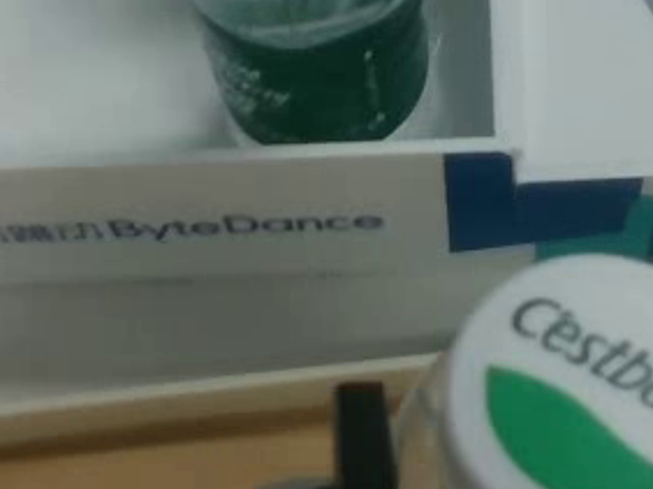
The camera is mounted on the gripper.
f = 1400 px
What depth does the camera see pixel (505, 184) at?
13.9 inches
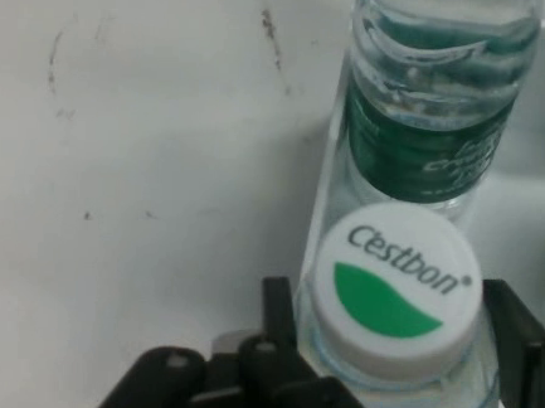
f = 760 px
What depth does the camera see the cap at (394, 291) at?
6.0 inches
